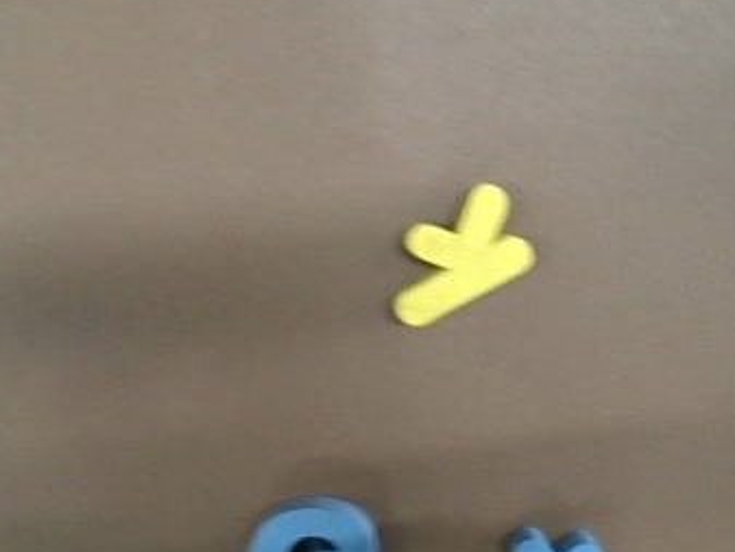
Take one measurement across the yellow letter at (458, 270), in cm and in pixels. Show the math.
True size ≈ 1.9 cm
Edges: (435, 226), (474, 299)
Size in pixels = √((474 − 435)² + (299 − 226)²) = 83 px
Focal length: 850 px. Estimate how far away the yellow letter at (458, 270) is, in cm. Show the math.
Depth = focal length × true size / size in pixels = 850 × 1.9 / 83 = 19.5 cm
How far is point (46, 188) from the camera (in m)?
0.196
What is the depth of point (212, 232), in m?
0.199
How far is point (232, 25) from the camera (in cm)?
18.9
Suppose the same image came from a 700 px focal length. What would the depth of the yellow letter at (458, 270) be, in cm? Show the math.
Depth = focal length × true size / size in pixels = 700 × 1.9 / 83 = 16.0 cm
